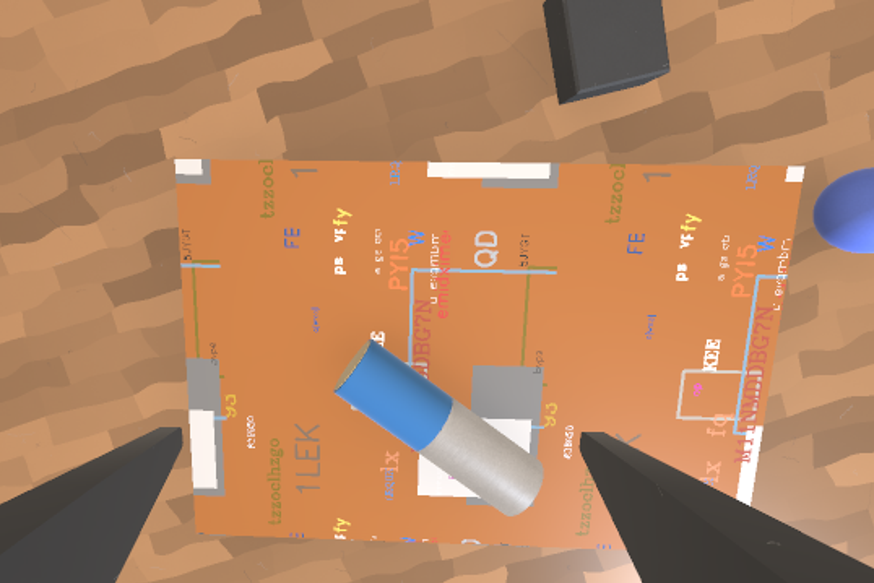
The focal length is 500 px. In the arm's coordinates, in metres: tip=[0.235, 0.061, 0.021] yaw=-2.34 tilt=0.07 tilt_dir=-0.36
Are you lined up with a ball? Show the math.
Ball: pixel (860, 211)
Spot straight below the gripper: (384, 387)
Gap right in the image ≈ 0.149 m
Gap up in the image ≈ 0.053 m
Image right, in the arm's axes = (cos(yaw), sin(yaw)) = (cos(-2.34), sin(-2.34)) = (-0.696, -0.718)
Image up, in the arm's axes = (-sin(yaw), cos(yaw)) = (0.718, -0.696)
Move = gap right × image right + gap up × image up = 0.149 × (-0.696, -0.718) + 0.053 × (0.718, -0.696) = (-0.066, -0.144) m
New position = tip + move = (0.235, 0.061) + (-0.066, -0.144) = (0.169, -0.083) m
Distance to move = √((-0.066)² + (-0.144)²) = 0.158 m
Lined up (within 0.02 m)? 0.158 ≥ 0.02, so no
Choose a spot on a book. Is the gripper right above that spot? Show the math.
Book: pixel (483, 315)
Spot straight below the gripper: (384, 387)
Gap right in the image ≈ 0.033 m
Gap up in the image ≈ 0.018 m
Image right, in the arm's axes = (cos(yaw), sin(yaw)) = (cos(-2.34), sin(-2.34)) = (-0.696, -0.718)
Image up, in the arm's axes = (-sin(yaw), cos(yaw)) = (0.718, -0.696)
Move = gap right × image right + gap up × image up = 0.033 × (-0.696, -0.718) + 0.018 × (0.718, -0.696) = (-0.010, -0.036) m
New position = tip + move = (0.235, 0.061) + (-0.010, -0.036) = (0.225, 0.025) m
Distance to move = √((-0.010)² + (-0.036)²) = 0.037 m
Lined up (within 0.02 m)? 0.037 ≥ 0.02, so no
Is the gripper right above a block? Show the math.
Block: pixel (605, 46)
Spot straight below the gripper: (384, 387)
Gap right in the image ≈ 0.067 m
Gap up in the image ≈ 0.104 m
Image right, in the arm's axes = (cos(yaw), sin(yaw)) = (cos(-2.34), sin(-2.34)) = (-0.696, -0.718)
Image up, in the arm's axes = (-sin(yaw), cos(yaw)) = (0.718, -0.696)
Move = gap right × image right + gap up × image up = 0.067 × (-0.696, -0.718) + 0.104 × (0.718, -0.696) = (0.028, -0.120) m
New position = tip + move = (0.235, 0.061) + (0.028, -0.120) = (0.263, -0.059) m
Distance to move = √(0.028² + (-0.120)²) = 0.123 m
Lined up (within 0.02 m)? 0.123 ≥ 0.02, so no
